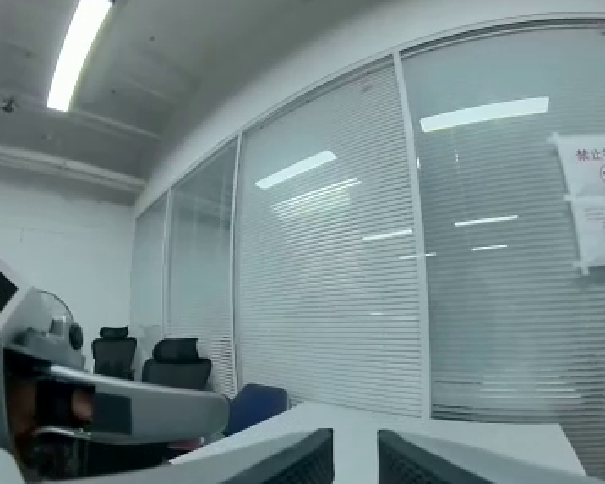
**How far is pixel (266, 236) from me, looking through this camera (centimetres)? Just the number.**
138.5

**Is it the case that pixel (237, 381) is closer to the camera than pixel (450, 227)?**
No.

**What's the camera's distance to pixel (362, 376) (centimetres)? Just the number.**
85.9

**Which one is farther, camera-wise: pixel (166, 151) or pixel (452, 259)?**
pixel (166, 151)

**From the camera, how far is pixel (421, 369) (centimetres)? Just the number.**
71.6

